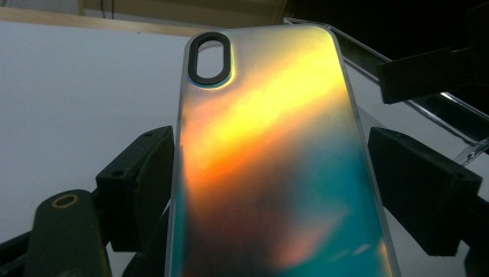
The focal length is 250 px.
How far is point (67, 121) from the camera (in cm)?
18.9
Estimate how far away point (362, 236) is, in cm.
7.5
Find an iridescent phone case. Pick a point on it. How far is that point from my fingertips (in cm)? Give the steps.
Where the fingertips would meet: at (266, 143), depth ~ 11.2 cm
Iridescent phone case: at (276, 209), depth ~ 7.8 cm
Forward = object depth - fingertip depth = 7.8 - 11.2 = -3.4 cm
Right of the fingertips ~ 0.0 cm
Down from the fingertips ~ 2.0 cm
Total distance = sqrt(forward**2 + right**2 + down**2) = sqrt((-3.4)**2 + 0.0**2 + 2.0**2) = 3.9 cm
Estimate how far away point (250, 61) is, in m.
0.098
